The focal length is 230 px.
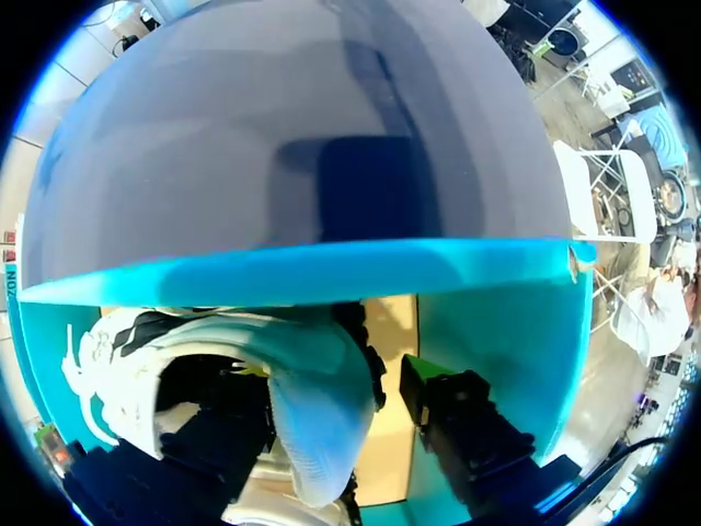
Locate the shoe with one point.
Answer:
(301, 418)

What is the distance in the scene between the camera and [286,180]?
17.0 cm

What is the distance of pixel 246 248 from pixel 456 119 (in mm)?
227

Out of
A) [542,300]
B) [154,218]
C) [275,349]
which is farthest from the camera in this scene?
[154,218]

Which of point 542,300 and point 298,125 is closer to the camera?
point 542,300

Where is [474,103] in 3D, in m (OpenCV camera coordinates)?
(0.139, -0.181, 0.178)

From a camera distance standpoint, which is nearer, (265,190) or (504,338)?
(504,338)

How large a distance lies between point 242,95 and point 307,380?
25.0 centimetres

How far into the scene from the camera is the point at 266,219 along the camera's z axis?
0.17m

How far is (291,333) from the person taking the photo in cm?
8.9

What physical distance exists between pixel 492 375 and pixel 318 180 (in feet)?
0.56

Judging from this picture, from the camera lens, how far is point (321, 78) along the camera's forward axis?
0.558ft

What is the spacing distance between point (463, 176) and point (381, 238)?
0.319 ft

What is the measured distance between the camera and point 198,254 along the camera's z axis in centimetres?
16.6

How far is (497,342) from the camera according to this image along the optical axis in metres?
0.07

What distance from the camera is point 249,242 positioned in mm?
169

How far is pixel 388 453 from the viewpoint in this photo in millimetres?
168

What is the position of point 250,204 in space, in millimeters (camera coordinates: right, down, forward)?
(-78, -51, 169)
